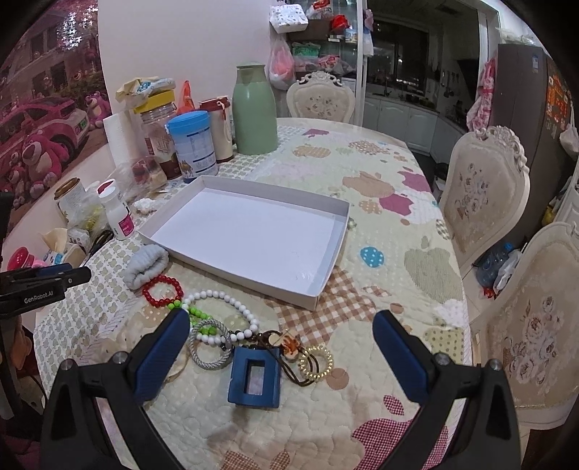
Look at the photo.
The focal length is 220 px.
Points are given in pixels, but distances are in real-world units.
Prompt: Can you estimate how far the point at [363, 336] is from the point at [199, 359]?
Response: I'd say 19.7 centimetres.

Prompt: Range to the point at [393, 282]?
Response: Roughly 28.9 centimetres from the viewpoint.

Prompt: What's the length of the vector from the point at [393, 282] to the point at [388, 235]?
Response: Close to 10.2 centimetres.

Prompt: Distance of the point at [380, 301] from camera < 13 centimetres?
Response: no

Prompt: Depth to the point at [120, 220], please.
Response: Close to 35.6 centimetres.

